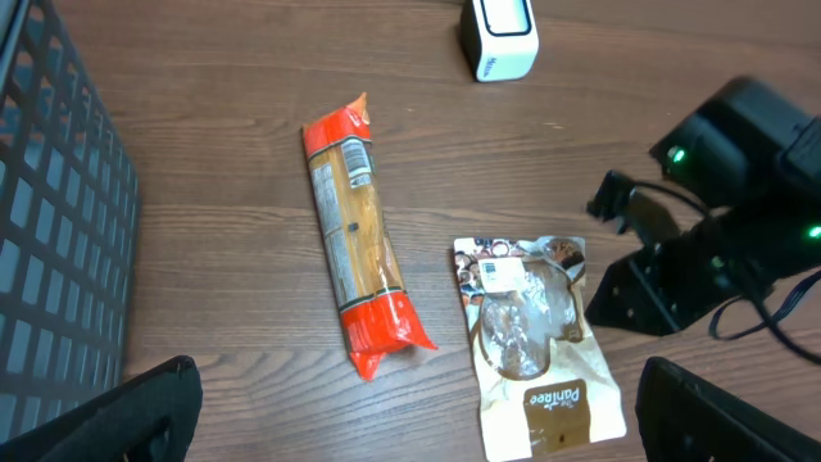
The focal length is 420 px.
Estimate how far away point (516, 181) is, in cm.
54.9
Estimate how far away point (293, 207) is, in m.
0.48
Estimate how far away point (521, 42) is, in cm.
57.1
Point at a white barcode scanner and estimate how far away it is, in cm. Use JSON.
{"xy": [500, 37], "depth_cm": 56.4}
